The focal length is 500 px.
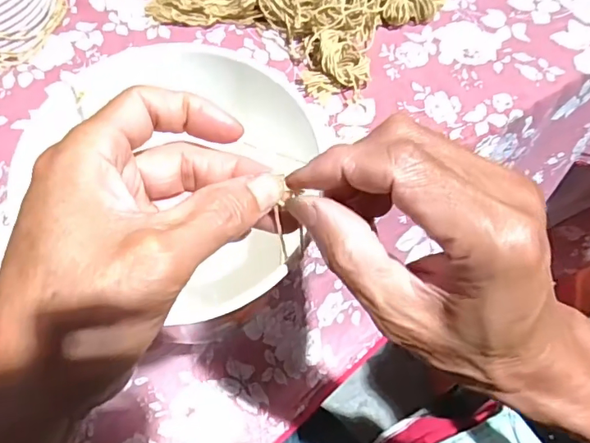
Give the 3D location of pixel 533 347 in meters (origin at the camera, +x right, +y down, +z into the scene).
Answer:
(0.091, 0.048, 0.206)

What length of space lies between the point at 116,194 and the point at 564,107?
0.489 meters

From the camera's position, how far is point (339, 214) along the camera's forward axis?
0.203 m

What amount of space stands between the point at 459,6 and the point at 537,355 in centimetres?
44.5

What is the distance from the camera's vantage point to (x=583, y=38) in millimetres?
512

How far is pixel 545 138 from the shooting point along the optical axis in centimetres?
54.8

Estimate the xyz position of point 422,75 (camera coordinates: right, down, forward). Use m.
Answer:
(0.119, -0.140, 0.488)

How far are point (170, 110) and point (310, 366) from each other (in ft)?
1.129

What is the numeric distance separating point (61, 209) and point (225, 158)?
7.6cm

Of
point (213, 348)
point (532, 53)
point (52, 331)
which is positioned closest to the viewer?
point (52, 331)

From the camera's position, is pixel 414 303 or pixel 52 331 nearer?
pixel 52 331

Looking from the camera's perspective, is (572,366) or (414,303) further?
(572,366)

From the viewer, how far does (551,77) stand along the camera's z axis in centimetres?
48.2

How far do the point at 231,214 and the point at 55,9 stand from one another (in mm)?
496

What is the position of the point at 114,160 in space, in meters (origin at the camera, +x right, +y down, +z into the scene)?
(-0.069, -0.023, 0.182)

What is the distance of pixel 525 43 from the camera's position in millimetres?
510

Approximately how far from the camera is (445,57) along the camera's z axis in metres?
0.501

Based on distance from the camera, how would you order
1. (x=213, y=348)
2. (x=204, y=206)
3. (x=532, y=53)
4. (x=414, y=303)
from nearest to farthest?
1. (x=204, y=206)
2. (x=414, y=303)
3. (x=213, y=348)
4. (x=532, y=53)

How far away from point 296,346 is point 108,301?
0.328m

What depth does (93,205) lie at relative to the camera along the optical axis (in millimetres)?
169

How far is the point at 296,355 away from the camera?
1.546 ft

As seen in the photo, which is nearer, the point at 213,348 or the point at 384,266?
the point at 384,266

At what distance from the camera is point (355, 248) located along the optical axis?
0.202m
